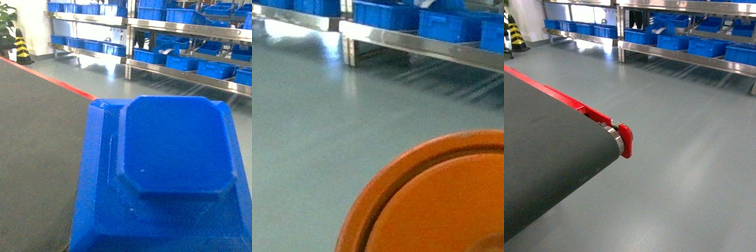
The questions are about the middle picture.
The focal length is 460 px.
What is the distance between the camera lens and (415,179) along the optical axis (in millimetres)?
65

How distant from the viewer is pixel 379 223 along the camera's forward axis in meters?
0.07

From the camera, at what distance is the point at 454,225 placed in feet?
0.21

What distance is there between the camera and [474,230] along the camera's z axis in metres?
0.06

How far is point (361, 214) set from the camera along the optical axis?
6.6 centimetres

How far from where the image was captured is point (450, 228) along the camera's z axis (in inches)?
2.52

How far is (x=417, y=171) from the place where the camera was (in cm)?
6.6
